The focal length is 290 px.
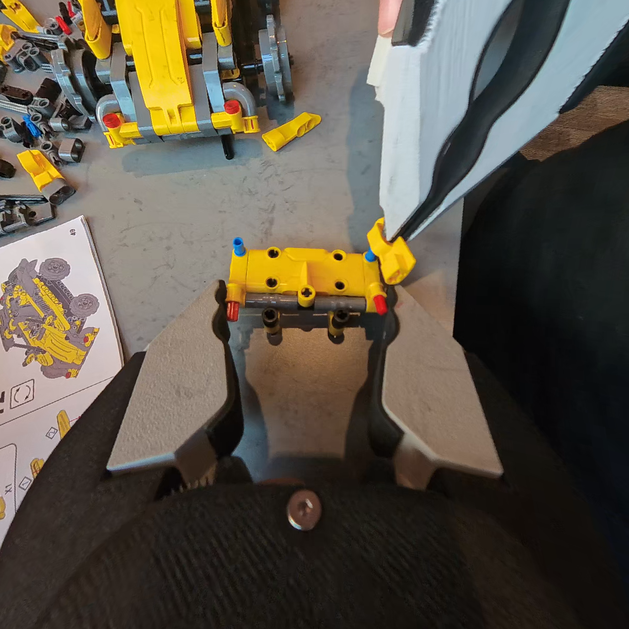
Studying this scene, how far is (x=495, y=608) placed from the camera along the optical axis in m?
0.041

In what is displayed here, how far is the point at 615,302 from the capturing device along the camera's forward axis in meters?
0.130

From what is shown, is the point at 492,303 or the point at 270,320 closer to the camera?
the point at 270,320

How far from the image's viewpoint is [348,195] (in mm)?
171

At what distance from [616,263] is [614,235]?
14 millimetres

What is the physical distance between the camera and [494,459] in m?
0.063

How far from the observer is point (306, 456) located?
5.40 inches

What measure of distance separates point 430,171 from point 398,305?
4.9cm

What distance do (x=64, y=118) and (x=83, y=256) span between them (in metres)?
0.093

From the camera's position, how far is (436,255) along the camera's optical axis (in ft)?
0.530

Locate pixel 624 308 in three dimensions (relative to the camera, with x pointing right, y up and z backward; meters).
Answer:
(0.133, 0.003, -0.127)

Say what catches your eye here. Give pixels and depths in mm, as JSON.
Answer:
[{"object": "grey counter", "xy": [173, 204], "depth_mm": 169}, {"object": "white printed instruction booklet", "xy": [36, 322], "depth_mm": 151}]

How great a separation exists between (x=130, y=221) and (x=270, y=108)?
11.6cm

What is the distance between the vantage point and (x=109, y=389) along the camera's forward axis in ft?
0.247

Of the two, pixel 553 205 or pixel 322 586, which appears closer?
pixel 322 586

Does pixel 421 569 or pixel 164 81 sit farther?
pixel 164 81

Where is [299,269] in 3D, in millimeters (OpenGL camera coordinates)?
(-8, 22, -137)

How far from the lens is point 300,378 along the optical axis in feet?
0.478
